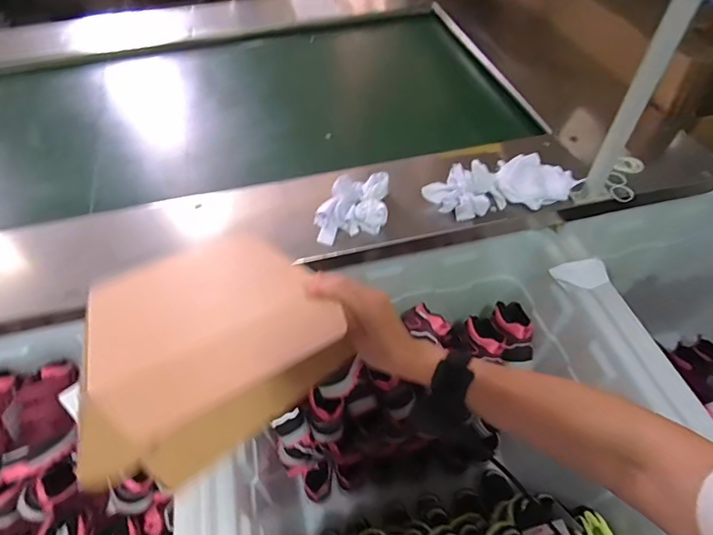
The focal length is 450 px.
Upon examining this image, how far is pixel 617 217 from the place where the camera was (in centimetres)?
129.5

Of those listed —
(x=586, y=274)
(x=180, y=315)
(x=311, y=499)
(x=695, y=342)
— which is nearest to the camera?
(x=180, y=315)

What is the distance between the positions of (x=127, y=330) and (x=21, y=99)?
1191mm

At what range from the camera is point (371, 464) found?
1.214 meters

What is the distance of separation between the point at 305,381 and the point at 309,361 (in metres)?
0.026

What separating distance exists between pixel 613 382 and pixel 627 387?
0.086ft

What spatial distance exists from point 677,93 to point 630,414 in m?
1.014

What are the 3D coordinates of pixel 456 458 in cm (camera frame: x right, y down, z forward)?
(26.4, 50.8, 120.7)

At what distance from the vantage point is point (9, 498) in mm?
785

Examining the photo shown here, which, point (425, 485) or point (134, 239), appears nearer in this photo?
point (134, 239)

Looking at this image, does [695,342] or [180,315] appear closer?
[180,315]

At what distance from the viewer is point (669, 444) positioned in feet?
1.145

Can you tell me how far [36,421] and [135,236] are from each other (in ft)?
1.237

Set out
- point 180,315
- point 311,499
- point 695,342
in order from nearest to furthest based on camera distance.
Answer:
point 180,315
point 311,499
point 695,342

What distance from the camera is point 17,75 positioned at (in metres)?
1.363

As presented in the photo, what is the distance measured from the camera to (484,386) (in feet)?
1.434

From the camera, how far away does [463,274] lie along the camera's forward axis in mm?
1033

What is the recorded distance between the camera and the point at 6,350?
855 mm

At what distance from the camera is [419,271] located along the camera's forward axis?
1.027m

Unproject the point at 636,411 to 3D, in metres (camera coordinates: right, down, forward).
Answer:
(0.228, 0.118, 0.373)

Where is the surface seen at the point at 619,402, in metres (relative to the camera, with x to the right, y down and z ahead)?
(0.219, 0.113, 0.382)

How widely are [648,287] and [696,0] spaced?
95.6cm

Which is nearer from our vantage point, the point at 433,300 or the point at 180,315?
the point at 180,315
